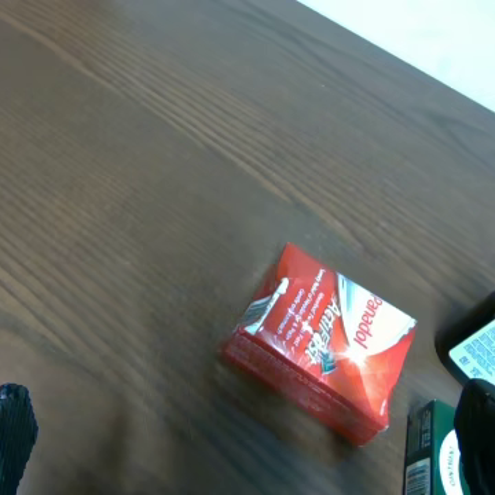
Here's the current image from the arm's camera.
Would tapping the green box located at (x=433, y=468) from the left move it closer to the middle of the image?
no
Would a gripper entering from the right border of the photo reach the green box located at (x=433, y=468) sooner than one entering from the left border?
yes
